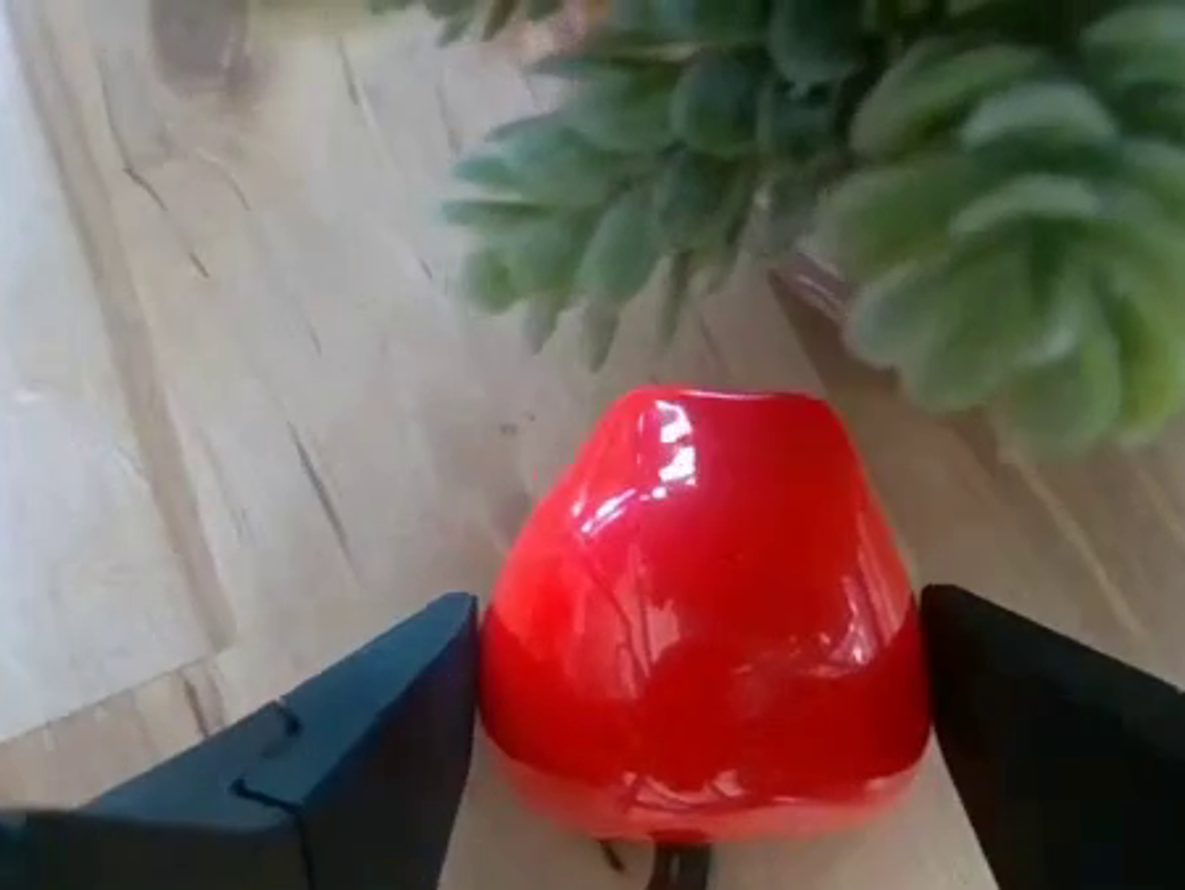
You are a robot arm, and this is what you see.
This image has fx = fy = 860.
Operator: Camera distance of the glossy red fruit? Tell me briefly.
Robot: 3.5 inches, roughly.
Operator: Any idea how wide the glossy red fruit is? Tell me briefly.
Robot: About 2.0 inches, judging by the image.
